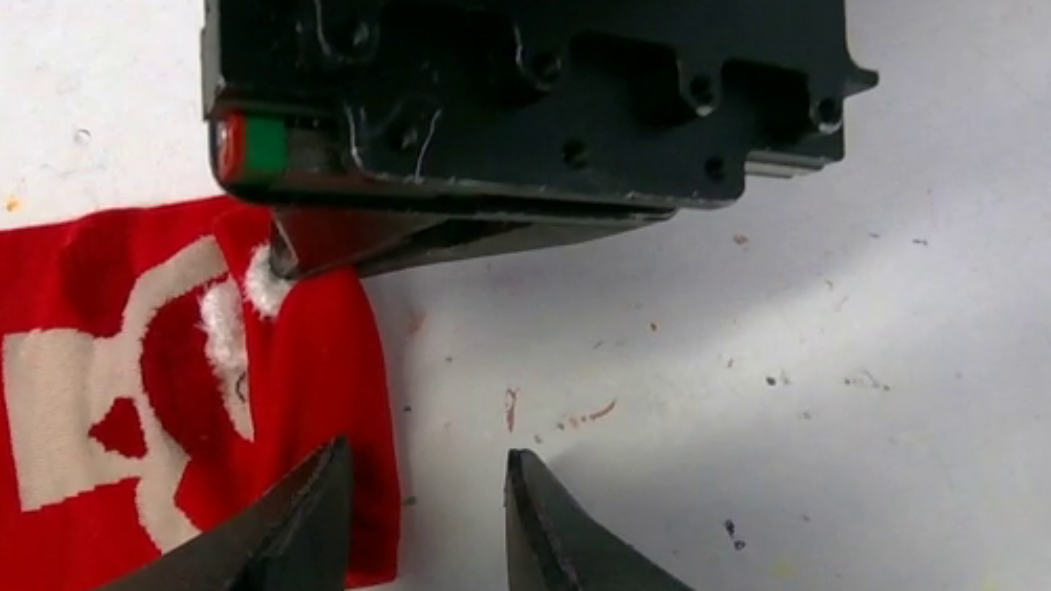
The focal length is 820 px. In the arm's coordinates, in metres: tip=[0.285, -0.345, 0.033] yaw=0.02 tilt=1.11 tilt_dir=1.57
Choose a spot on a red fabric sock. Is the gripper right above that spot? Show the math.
Red fabric sock: pixel (17, 424)
Where the gripper would land: (428, 476)
Error right in the picture ≈ -0.080 m
Error up in the picture ≈ 0.008 m
Picture right, in the arm's axes = (cos(yaw), sin(yaw)) = (cos(0.02), sin(0.02)) = (1.000, 0.020)
Picture up, in the arm's axes = (-sin(yaw), cos(yaw)) = (-0.020, 1.000)
Move = error right · picture right + error up · picture up = -0.080 · (1.000, 0.020) + 0.008 · (-0.020, 1.000) = (-0.080, 0.006) m
Goal = tip + move = (0.285, -0.345) + (-0.080, 0.006) = (0.205, -0.339) m
Length of the move = √((-0.080)² + 0.006²) = 0.080 m
Lined up (within 0.02 m)? 0.080 ≥ 0.02, so no
